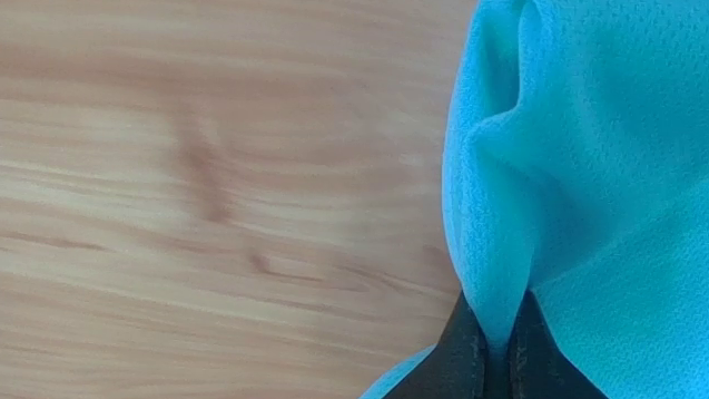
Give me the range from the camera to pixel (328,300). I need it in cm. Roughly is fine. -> roughly 23 cm
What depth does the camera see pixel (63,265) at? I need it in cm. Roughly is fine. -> roughly 27 cm
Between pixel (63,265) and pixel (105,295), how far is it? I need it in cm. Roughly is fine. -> roughly 2 cm
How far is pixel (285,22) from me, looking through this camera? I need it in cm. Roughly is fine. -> roughly 21 cm
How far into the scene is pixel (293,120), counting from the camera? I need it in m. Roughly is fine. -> roughly 0.21 m
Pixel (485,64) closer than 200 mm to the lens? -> yes
